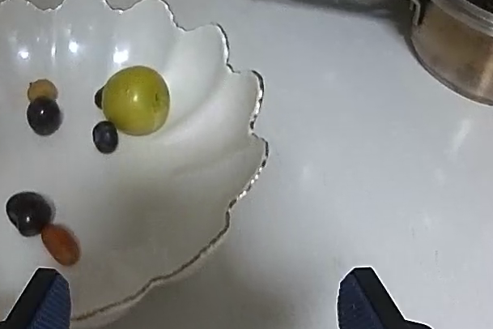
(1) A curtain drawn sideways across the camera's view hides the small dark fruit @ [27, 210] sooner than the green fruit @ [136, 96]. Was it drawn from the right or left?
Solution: left
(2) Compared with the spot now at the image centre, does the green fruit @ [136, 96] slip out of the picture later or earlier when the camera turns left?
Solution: later
